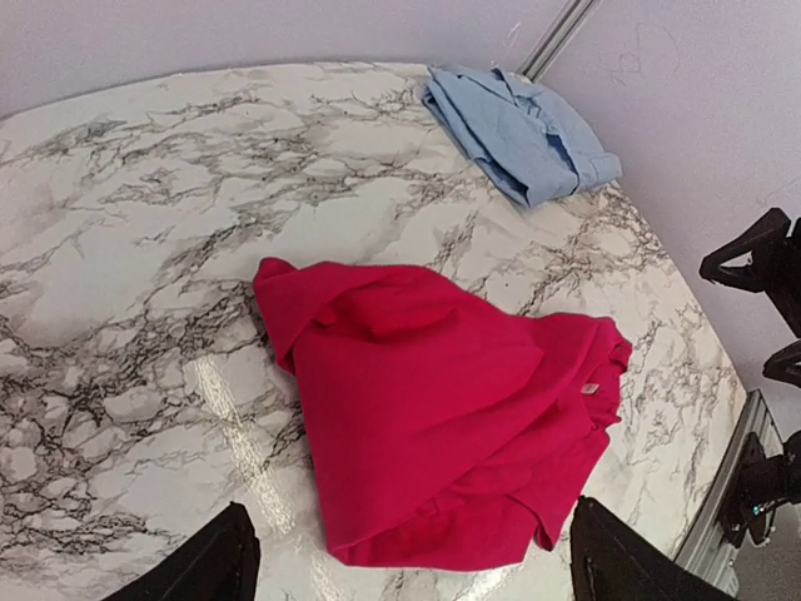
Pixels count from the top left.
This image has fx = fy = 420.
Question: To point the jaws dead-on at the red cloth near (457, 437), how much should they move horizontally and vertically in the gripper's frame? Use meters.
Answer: 0.027 m right, 0.077 m down

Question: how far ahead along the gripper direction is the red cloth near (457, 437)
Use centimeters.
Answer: 11.9 cm

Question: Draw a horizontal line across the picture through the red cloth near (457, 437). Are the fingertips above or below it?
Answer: below

